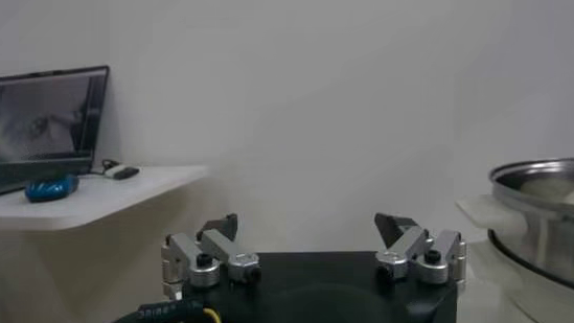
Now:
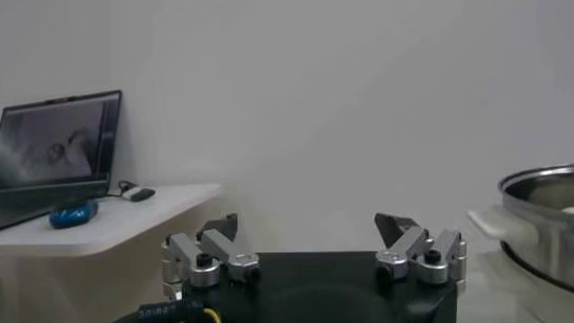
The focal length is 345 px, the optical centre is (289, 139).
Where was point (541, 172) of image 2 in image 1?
[532, 165]
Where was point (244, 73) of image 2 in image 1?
[236, 54]
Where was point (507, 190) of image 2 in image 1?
[498, 180]
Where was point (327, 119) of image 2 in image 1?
[319, 105]
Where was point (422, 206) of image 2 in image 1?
[411, 196]
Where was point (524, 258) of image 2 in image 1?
[511, 248]
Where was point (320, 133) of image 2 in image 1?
[311, 118]
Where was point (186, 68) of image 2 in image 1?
[177, 46]
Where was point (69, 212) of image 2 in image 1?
[47, 186]
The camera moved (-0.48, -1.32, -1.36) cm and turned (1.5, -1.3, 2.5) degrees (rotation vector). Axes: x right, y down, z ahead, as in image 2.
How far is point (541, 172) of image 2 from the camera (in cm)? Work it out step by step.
Match in image 1: (532, 165)
Lens distortion: small
Without the rotation = (532, 165) rotated by (-1.5, 1.3, -2.5) degrees = (546, 164)
Disparity in y = 164 - 172 = -8 px, too small to triangulate
Depth by eye ≈ 45.7 cm
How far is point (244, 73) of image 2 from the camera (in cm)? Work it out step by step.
Match in image 1: (236, 54)
Lens distortion: small
Without the rotation = (236, 54) rotated by (-1.5, 1.3, -2.5) degrees = (241, 66)
Disparity in y = 66 - 73 = -7 px, too small to triangulate
Depth by eye ≈ 73.6 cm
